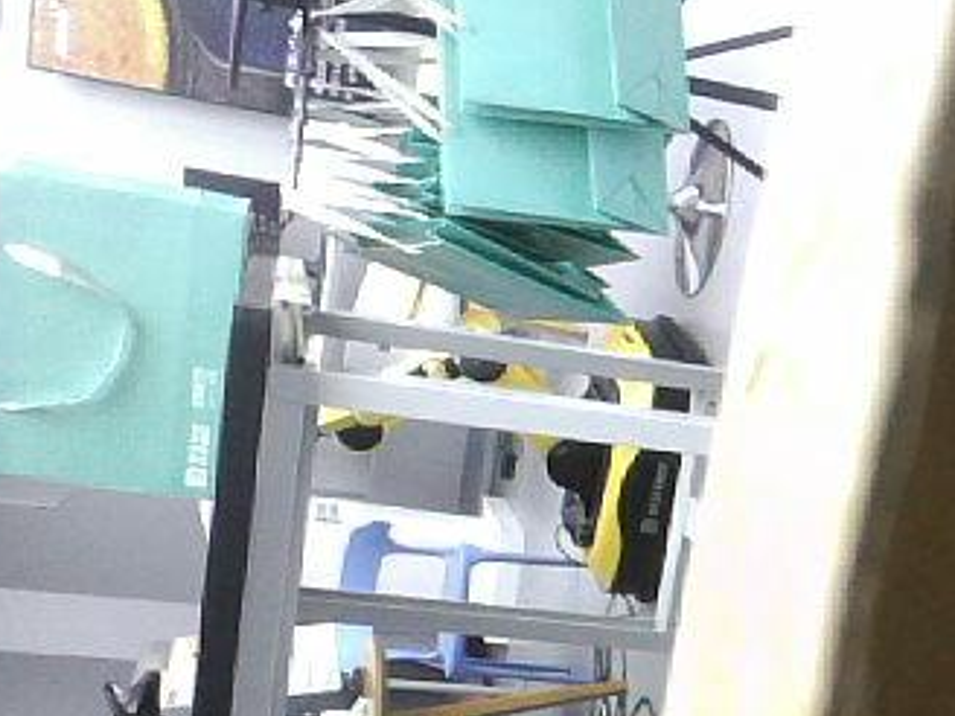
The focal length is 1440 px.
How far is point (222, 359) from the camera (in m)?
2.376
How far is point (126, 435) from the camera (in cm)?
237.3
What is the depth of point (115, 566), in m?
6.949
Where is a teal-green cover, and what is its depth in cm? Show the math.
Location: (152, 257)
Edges: (86, 483), (127, 180)
Apparent span = sqrt((127 - 86)^2 + (483 - 180)^2) = 306 px
True span: about 49.3 cm
Depth = focal length * true span / apparent span = 1440 * 49.3 / 306 = 232.0 cm
